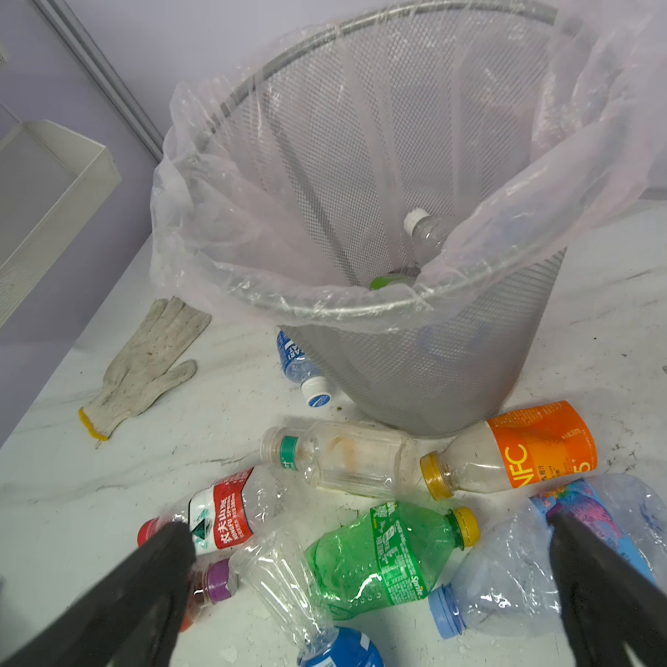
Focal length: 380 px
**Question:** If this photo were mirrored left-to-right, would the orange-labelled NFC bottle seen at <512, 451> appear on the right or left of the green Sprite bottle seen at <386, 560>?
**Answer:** left

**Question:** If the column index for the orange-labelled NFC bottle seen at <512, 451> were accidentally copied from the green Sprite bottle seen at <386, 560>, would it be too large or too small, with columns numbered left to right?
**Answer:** too small

